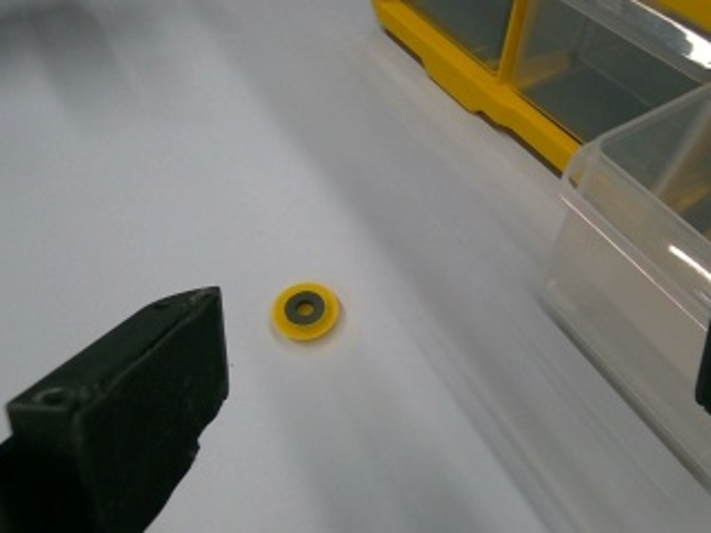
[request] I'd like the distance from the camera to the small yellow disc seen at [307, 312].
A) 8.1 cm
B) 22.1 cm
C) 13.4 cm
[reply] B
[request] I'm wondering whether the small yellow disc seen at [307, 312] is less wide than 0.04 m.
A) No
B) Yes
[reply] B
